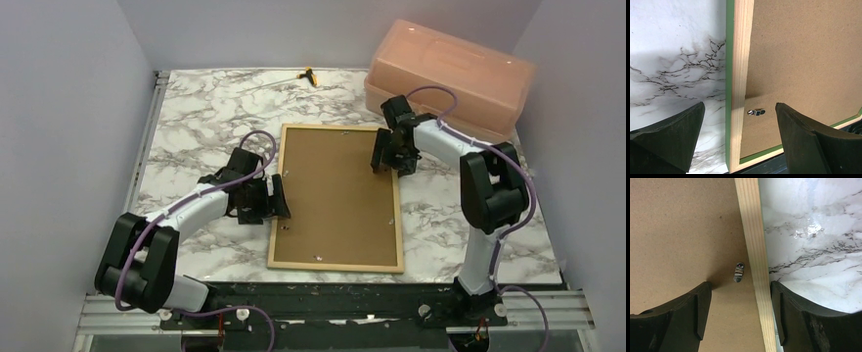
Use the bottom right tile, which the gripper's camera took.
In camera coordinates, the backing panel at pixel (684, 232) has a depth of 13.6 cm.
Between point (807, 233) and point (633, 285), the lens is nearest to point (807, 233).
The z-distance from the camera to point (757, 311) is 18.1 cm.
Looking through the camera, point (650, 280) is about 16.7 cm away.
As far as I can tell, point (682, 278) is 16.3 cm from the camera.
The distance between the lens and point (803, 216) is 11.8 cm.
The range from the camera to point (754, 294) is 16.7 cm.
Measured in 3D, the distance from point (757, 311) to the backing panel at pixel (684, 232) is 12.4 cm.
